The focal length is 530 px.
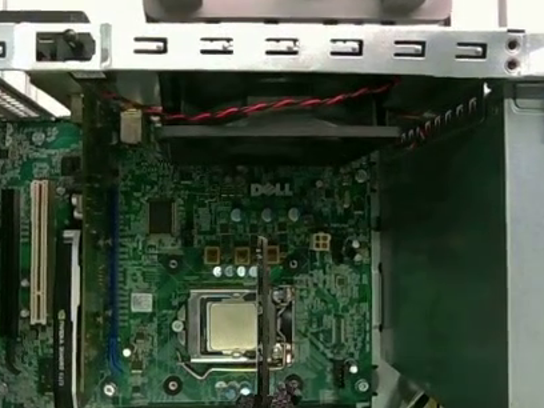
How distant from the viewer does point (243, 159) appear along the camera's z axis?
0.28 metres

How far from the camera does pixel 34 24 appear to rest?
17.1 centimetres

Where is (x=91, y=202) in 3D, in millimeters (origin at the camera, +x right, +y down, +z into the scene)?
(-91, -1, 261)

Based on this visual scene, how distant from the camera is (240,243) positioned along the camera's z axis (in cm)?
33.2

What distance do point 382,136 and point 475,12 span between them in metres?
0.23

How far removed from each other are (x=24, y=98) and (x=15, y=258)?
10.2 centimetres

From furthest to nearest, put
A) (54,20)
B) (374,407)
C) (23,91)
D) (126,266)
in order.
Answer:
(374,407), (126,266), (23,91), (54,20)

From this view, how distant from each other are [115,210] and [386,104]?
7.24 inches

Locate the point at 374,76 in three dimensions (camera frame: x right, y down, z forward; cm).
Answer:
(3.5, -4.5, 18.9)

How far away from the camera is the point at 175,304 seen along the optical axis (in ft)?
1.07

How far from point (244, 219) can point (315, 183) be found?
0.165 ft

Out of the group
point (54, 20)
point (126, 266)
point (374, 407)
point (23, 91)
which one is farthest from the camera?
point (374, 407)

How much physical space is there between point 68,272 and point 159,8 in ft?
0.62

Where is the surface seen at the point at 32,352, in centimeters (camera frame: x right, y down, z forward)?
(-14.7, 9.2, 31.3)

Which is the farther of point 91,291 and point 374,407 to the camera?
point 374,407

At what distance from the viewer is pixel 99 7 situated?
341mm

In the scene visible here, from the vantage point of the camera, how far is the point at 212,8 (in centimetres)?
34.6

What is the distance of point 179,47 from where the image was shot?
175mm

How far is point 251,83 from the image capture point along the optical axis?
19.0 centimetres

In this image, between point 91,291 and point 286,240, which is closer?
point 91,291

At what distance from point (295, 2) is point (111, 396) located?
279 millimetres

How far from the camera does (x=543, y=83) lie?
0.20m
